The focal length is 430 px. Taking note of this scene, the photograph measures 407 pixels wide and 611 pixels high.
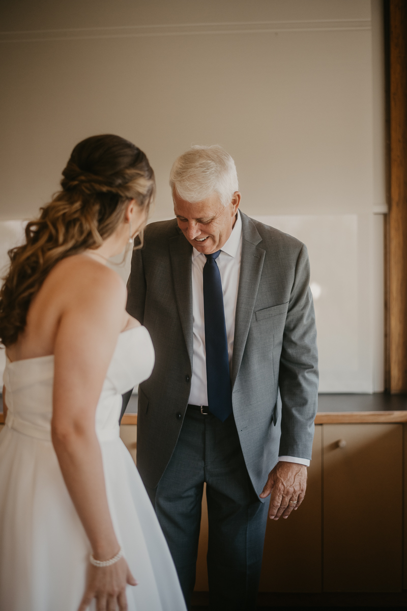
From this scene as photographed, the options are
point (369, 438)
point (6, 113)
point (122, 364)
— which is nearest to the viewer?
point (122, 364)

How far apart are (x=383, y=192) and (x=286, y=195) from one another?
0.52 meters

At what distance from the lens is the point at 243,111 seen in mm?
2307

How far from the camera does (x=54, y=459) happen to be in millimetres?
948

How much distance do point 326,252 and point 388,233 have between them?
351 mm

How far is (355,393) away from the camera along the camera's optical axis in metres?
2.38

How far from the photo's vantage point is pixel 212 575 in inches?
58.9

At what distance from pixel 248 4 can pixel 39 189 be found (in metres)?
1.48

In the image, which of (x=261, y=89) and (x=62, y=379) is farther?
(x=261, y=89)

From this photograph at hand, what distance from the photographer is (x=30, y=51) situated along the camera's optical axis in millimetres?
2316

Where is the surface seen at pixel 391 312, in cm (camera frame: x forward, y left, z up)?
(234, -103, -4)

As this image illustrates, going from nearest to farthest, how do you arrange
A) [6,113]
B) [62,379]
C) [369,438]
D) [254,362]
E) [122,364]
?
[62,379], [122,364], [254,362], [369,438], [6,113]

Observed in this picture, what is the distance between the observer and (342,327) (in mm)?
2375

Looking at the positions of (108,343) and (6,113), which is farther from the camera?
(6,113)

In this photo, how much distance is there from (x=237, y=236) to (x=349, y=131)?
1.27 metres

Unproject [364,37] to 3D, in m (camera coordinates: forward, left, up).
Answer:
(2.25, -0.84, 1.41)

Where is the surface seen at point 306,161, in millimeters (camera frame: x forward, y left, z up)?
(2309, -551, 773)

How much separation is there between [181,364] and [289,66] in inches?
70.5

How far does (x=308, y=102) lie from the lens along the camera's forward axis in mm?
2287

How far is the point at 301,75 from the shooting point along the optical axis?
228 centimetres

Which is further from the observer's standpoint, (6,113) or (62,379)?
(6,113)

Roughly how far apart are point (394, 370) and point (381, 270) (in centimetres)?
55

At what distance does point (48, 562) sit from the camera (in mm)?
911
